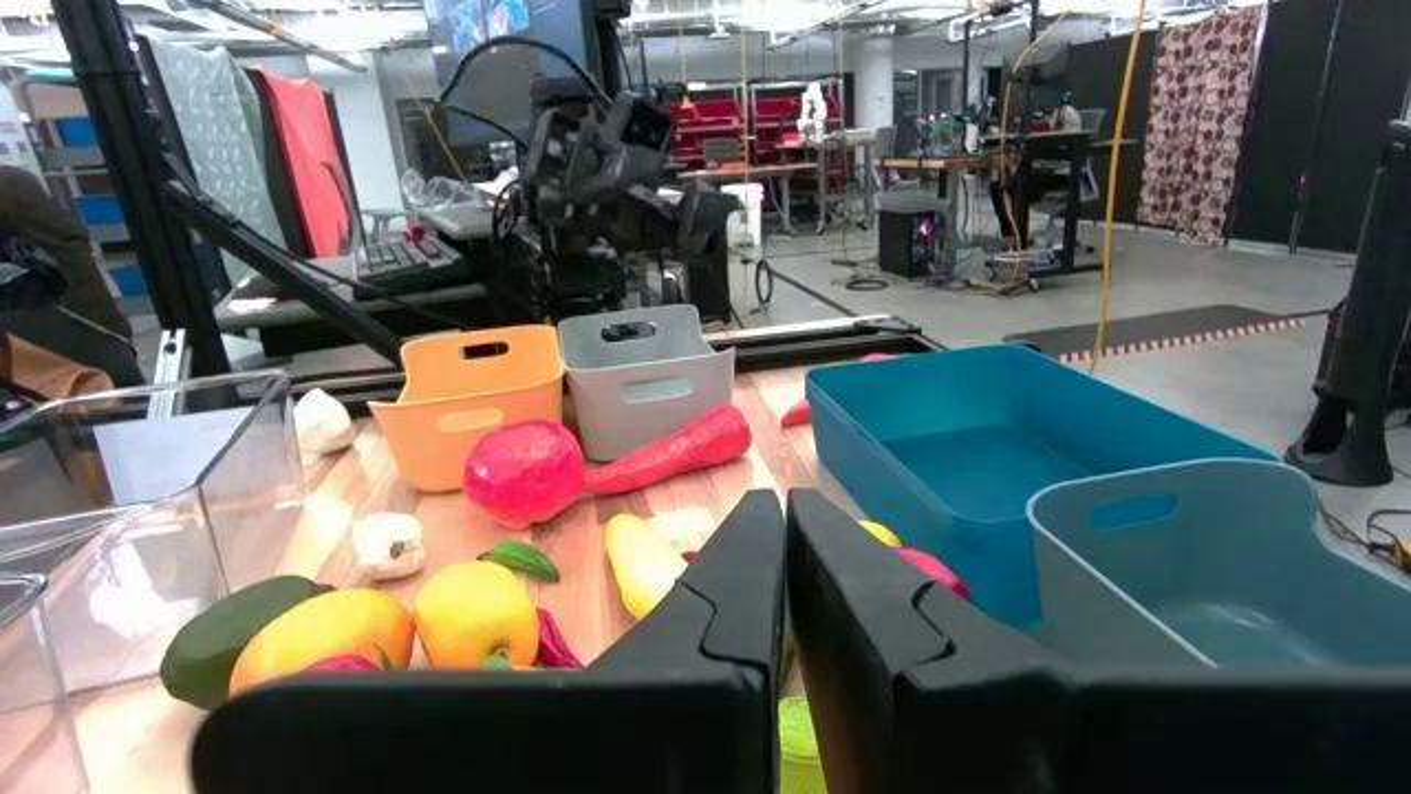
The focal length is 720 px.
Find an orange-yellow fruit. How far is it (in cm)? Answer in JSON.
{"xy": [477, 618], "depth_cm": 32.3}
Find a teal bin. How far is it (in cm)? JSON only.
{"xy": [962, 428], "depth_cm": 60.0}
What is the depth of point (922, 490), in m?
0.366
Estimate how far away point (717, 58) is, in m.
5.042
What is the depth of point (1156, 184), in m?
5.986
